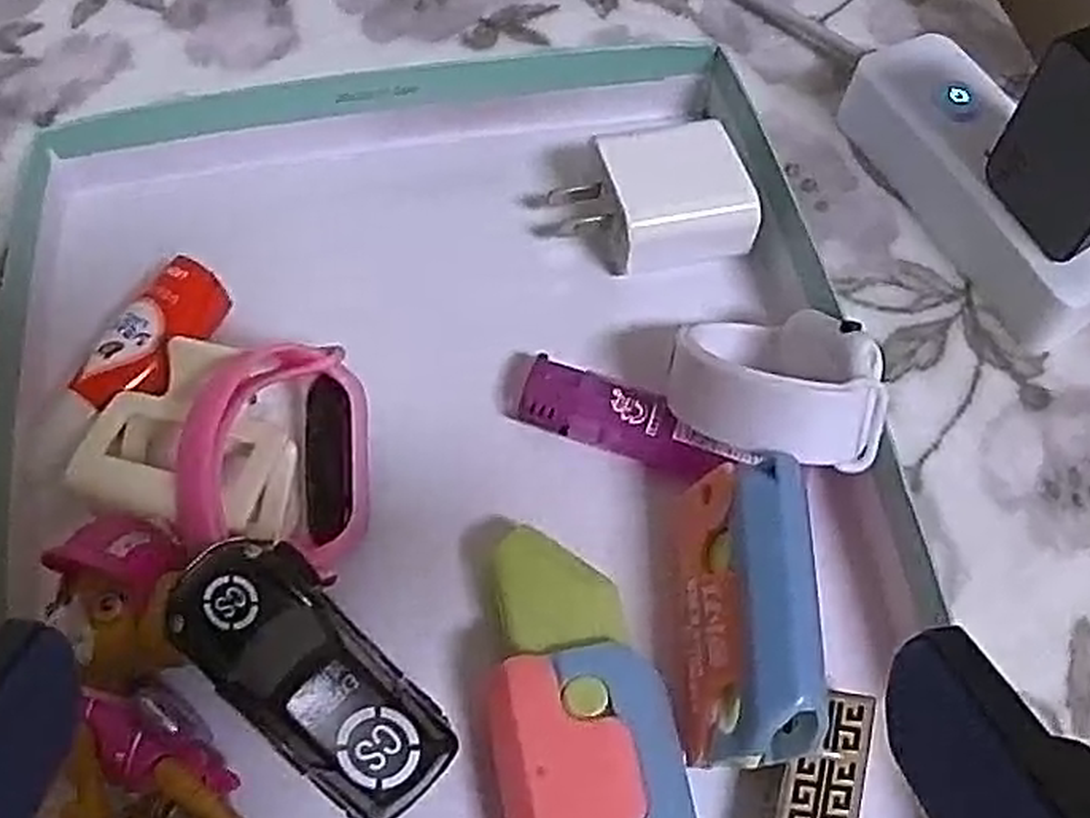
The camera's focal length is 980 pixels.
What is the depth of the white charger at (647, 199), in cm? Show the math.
Actual size ≈ 4.2 cm
Edge pixels: (635, 132), (660, 268)
Size in the image = √((660 - 635)² + (268 - 132)²) = 138 px
Depth = focal length × actual size / size in the image = 980 × 4.2 / 138 = 29.8 cm
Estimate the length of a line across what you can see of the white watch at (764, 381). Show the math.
Actual size ≈ 5.5 cm
Edge pixels: (669, 370), (884, 397)
Size in the image = √((884 - 669)² + (397 - 370)²) = 217 px
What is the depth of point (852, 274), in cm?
29.8
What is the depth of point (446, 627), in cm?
23.9
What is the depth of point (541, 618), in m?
0.225
